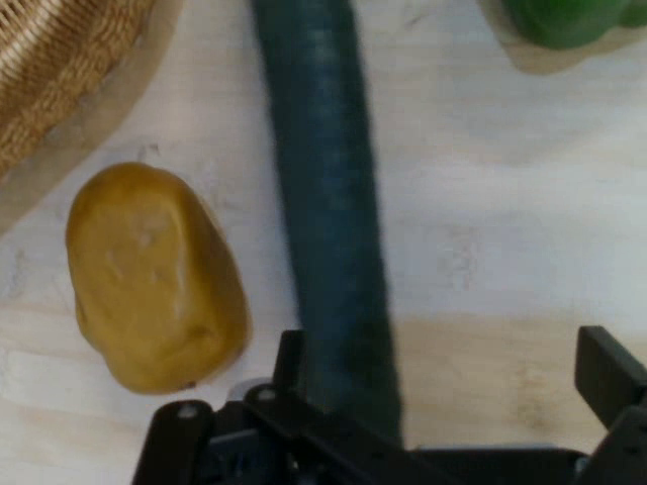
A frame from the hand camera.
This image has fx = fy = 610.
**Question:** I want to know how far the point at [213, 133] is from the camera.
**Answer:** Somewhere near 0.268 m.

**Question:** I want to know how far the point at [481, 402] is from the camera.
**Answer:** Somewhere near 0.227 m.

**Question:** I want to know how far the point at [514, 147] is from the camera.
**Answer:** Somewhere near 0.231 m.

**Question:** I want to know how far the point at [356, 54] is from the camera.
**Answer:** Somewhere near 0.250 m.

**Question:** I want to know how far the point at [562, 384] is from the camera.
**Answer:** Somewhere near 0.220 m.

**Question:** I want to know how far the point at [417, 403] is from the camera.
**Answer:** Somewhere near 0.234 m.

